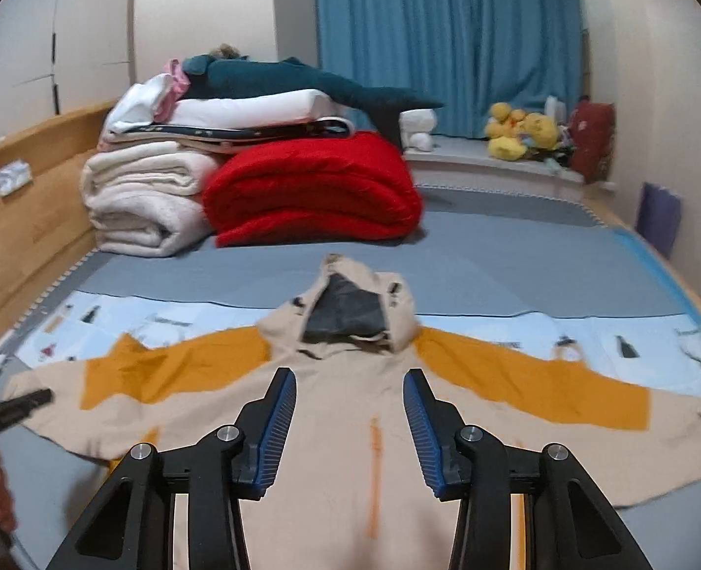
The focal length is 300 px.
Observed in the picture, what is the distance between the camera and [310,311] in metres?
0.495

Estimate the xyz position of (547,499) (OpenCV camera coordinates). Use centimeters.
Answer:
(4.7, 4.9, 4.6)

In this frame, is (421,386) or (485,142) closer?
(421,386)

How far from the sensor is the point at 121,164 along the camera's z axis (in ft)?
2.401

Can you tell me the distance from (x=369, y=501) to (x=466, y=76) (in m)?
1.925

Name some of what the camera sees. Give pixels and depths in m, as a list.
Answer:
- jacket (341, 458): 0.313 m

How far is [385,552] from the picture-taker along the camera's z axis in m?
0.212

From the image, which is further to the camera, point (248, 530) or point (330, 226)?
point (330, 226)

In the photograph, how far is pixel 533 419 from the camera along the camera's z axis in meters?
0.323

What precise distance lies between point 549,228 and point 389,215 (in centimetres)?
56.8

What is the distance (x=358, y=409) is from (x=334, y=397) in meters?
0.035

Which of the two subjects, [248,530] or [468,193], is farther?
[468,193]

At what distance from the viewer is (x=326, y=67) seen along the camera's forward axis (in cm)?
145.4

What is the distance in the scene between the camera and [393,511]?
255 millimetres

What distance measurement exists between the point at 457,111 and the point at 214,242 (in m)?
1.515

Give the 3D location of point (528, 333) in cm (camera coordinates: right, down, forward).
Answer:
(31.5, 8.2, 46.6)

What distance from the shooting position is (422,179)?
1148 mm

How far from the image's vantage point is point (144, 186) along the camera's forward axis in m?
0.742
